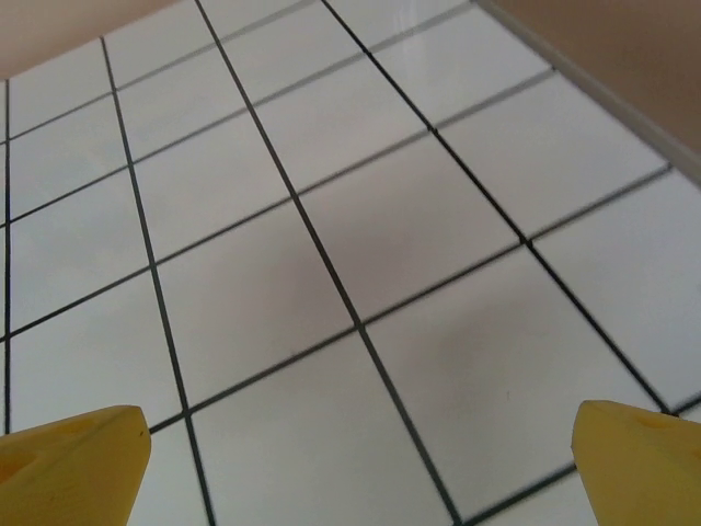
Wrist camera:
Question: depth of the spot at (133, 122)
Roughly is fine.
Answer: About 35 centimeters

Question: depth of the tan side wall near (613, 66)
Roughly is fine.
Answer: About 30 centimeters

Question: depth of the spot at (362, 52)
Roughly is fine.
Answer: About 33 centimeters

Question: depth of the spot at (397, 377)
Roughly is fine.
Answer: About 21 centimeters

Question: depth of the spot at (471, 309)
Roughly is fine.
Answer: About 22 centimeters

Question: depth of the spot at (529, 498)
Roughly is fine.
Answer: About 18 centimeters

